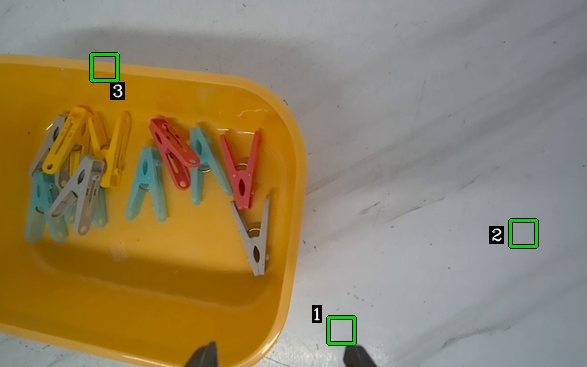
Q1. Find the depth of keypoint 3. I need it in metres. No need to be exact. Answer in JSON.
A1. {"result_m": 0.17}

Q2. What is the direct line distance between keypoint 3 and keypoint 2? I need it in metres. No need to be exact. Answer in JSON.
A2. {"result_m": 0.30}

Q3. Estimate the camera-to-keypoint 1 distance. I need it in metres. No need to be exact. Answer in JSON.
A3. {"result_m": 0.22}

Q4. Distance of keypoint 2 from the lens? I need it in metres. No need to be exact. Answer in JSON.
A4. {"result_m": 0.21}

